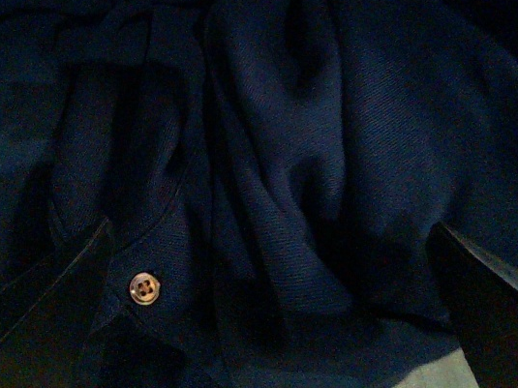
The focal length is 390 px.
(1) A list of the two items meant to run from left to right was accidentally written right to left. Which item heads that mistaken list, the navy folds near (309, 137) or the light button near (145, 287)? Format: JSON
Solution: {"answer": "the navy folds"}
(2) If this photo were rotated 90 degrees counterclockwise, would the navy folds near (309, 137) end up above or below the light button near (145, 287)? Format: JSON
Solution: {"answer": "above"}
